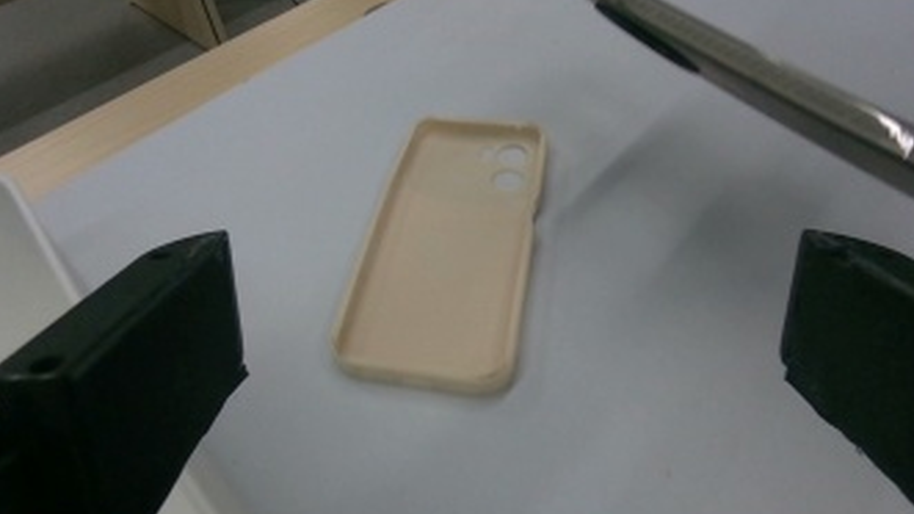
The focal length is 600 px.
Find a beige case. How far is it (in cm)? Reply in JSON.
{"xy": [429, 324], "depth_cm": 27.6}
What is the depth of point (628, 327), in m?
0.269
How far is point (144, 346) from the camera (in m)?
0.070
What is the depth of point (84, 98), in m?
1.610
